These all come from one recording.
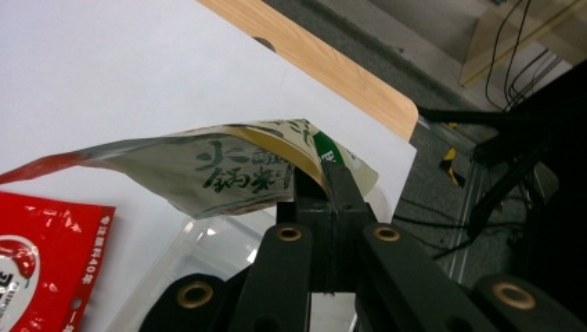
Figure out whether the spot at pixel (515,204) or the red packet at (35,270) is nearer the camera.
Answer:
I'd say the red packet at (35,270).
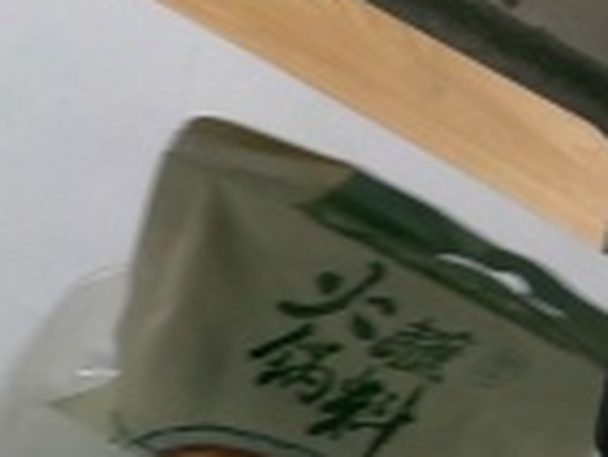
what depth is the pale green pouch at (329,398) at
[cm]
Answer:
I'd estimate 24.0 centimetres.
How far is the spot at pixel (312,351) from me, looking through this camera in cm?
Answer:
About 23.2 centimetres.
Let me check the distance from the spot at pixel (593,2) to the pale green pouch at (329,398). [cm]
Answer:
It's about 144.9 centimetres.
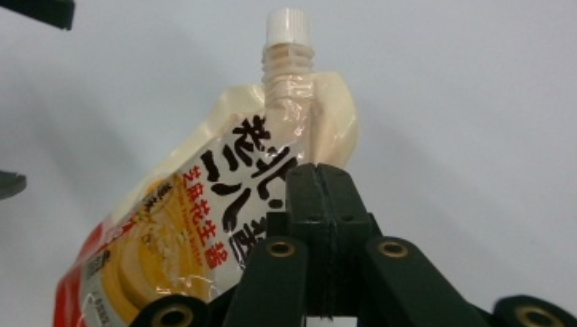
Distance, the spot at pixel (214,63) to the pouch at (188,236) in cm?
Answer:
Approximately 17.6 centimetres.
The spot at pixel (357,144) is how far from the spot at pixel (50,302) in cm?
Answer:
My estimate is 18.7 centimetres.
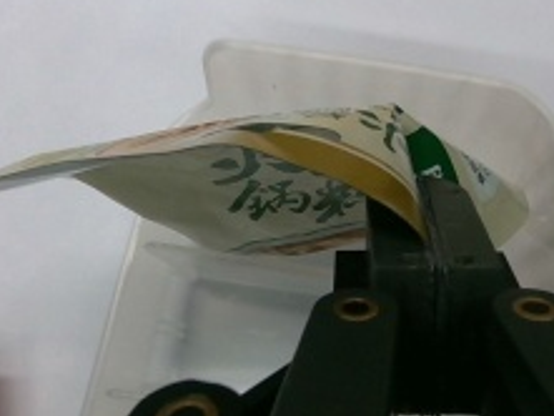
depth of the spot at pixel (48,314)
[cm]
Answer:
Looks like 25.8 centimetres.
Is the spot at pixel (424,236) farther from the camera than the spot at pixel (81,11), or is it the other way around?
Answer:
Probably the spot at pixel (81,11).
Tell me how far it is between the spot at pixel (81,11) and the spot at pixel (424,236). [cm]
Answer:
About 26.7 centimetres apart.
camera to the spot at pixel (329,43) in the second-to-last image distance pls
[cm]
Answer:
Roughly 26.0 centimetres from the viewpoint.
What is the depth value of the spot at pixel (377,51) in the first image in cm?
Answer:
It's 134.3 centimetres away.
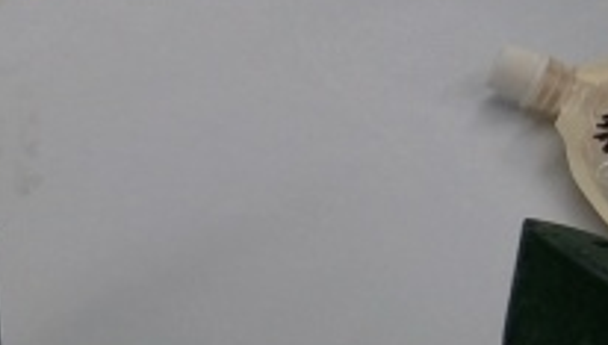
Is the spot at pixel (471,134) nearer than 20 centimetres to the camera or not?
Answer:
No.
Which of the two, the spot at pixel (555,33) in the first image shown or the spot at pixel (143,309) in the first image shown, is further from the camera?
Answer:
I'd go with the spot at pixel (555,33) in the first image shown.
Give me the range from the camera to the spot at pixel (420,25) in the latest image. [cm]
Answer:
Roughly 31.3 centimetres from the viewpoint.
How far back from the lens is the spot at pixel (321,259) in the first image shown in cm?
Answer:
Around 8.2 centimetres.
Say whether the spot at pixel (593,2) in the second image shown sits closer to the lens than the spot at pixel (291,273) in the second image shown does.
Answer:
No.
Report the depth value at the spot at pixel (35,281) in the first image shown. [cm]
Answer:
23.8 centimetres or so.
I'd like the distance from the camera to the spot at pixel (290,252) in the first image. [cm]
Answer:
Estimated at 6.6 centimetres.
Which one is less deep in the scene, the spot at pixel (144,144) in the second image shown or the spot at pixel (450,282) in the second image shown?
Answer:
The spot at pixel (450,282) in the second image shown is closer.
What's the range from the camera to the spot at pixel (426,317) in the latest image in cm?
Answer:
20.5 centimetres.
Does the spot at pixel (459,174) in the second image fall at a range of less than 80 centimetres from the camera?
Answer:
Yes.
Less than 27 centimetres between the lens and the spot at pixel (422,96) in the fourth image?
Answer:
Yes.
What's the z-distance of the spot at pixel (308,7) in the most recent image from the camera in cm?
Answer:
33.2 centimetres.
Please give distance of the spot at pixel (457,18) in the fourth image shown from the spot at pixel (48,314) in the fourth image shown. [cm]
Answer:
Estimated: 24.7 centimetres.
